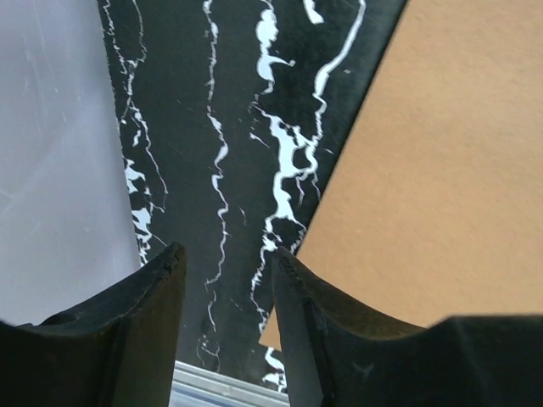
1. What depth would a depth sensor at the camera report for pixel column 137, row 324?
73 mm
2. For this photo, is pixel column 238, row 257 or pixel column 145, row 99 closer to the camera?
pixel column 145, row 99
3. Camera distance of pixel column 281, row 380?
328 mm
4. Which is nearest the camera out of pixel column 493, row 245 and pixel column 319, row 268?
pixel column 493, row 245
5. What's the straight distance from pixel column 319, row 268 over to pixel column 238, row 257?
53 mm
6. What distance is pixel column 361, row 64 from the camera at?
156 mm
